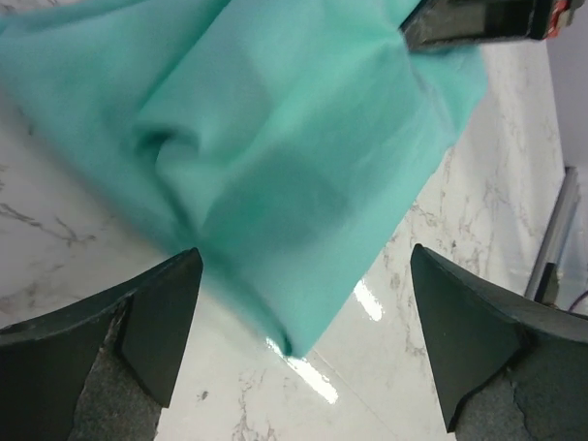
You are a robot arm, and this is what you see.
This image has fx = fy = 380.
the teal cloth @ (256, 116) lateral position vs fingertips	19 millimeters left
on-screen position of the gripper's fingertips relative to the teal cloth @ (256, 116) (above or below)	below
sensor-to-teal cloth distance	151 millimeters
